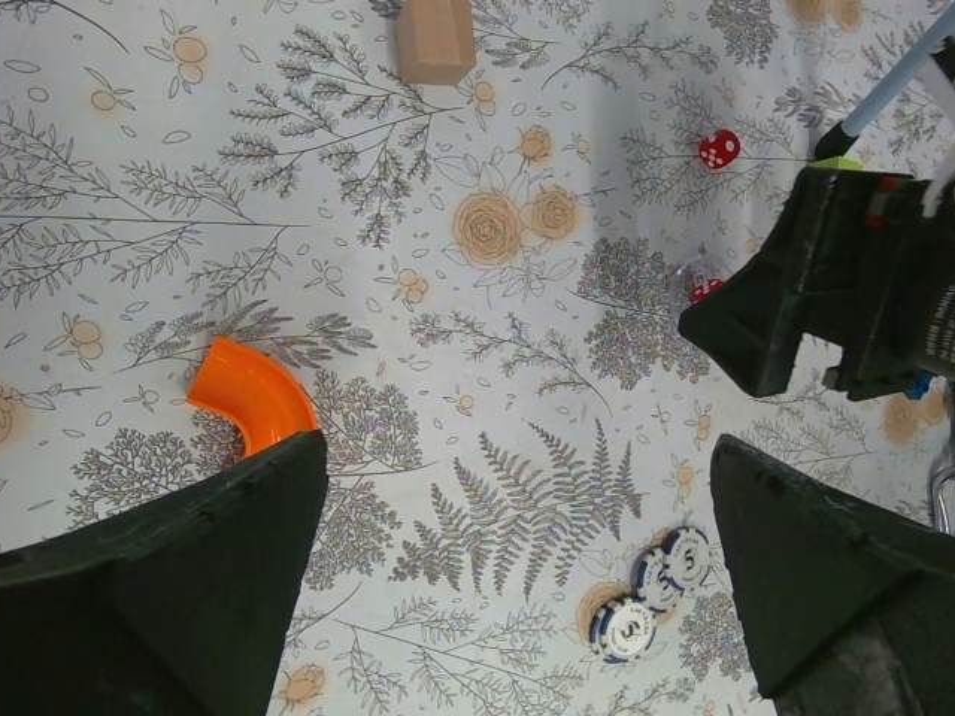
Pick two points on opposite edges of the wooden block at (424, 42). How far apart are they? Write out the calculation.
Physical size ≈ 3.7 cm
Opposite edges: (397, 42), (473, 42)
Size in pixels = 473 - 397 = 76 px
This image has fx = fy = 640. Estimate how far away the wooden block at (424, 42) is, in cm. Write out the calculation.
Depth = focal length * physical size / size in pixels = 640 * 3.7 / 76 = 31.2 cm
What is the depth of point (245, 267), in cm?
29.4
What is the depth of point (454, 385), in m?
0.340
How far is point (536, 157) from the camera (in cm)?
35.3
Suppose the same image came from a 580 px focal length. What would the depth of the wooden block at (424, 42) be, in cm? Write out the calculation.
Depth = focal length * physical size / size in pixels = 580 * 3.7 / 76 = 28.2 cm
